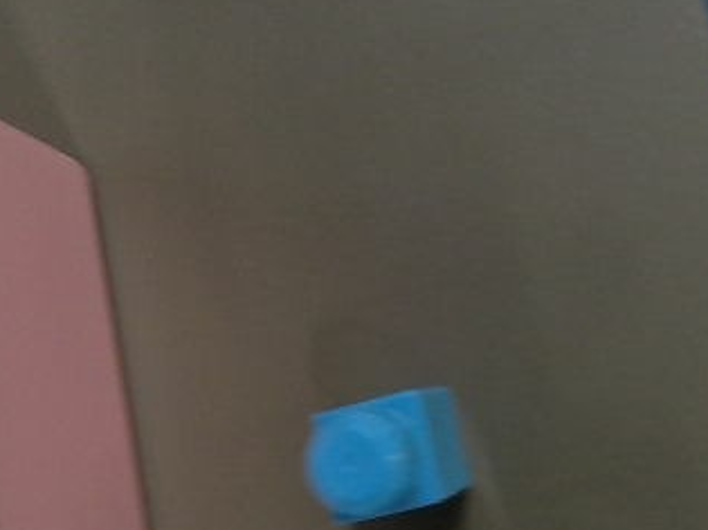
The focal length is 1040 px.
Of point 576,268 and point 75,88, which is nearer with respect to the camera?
point 576,268

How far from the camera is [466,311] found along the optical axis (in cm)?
31.7

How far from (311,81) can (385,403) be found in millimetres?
117

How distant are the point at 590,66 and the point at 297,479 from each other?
157mm

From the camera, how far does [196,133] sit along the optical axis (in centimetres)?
35.3

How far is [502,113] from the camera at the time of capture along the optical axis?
12.60 inches

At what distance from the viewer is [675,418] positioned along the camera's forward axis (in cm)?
29.3

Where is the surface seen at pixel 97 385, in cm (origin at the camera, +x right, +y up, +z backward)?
(-8.0, -3.8, -33.1)

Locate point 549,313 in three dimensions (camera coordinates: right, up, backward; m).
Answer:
(0.059, -0.014, -0.308)

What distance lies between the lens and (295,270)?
33.6 cm

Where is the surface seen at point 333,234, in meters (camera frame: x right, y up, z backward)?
(-0.006, 0.010, -0.333)

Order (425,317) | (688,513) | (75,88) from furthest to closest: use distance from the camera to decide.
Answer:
1. (75,88)
2. (425,317)
3. (688,513)

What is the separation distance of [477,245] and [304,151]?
0.066 metres

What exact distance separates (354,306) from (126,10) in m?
0.134

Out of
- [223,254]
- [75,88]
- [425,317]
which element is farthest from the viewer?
[75,88]

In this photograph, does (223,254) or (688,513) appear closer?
(688,513)

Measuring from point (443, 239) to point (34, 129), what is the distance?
15.4 cm

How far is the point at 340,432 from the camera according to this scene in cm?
26.7

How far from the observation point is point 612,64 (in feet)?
1.019

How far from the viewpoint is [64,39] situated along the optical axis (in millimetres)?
374

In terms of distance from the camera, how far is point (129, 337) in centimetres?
35.2

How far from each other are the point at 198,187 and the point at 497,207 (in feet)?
0.333

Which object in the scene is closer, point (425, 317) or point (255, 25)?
point (425, 317)
